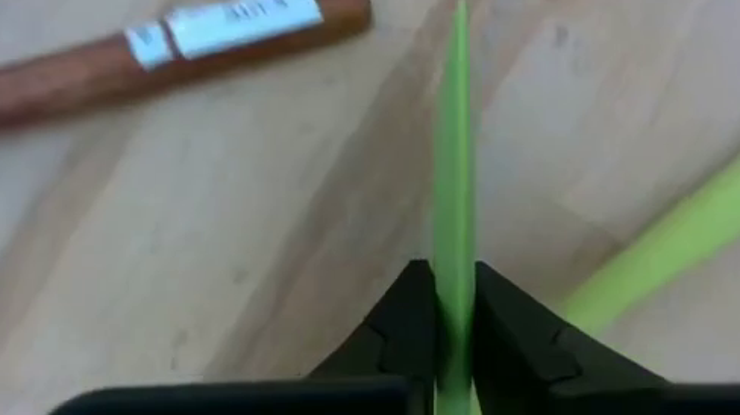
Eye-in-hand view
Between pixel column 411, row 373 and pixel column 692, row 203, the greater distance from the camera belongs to pixel column 692, row 203.
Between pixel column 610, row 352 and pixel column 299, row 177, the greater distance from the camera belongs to pixel column 299, row 177.
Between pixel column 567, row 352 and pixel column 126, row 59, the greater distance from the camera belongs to pixel column 126, row 59.
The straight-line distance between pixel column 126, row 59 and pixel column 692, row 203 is 12.9 cm.
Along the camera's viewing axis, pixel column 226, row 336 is 10.6 cm out.
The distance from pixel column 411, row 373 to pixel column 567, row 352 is 2.2 cm.
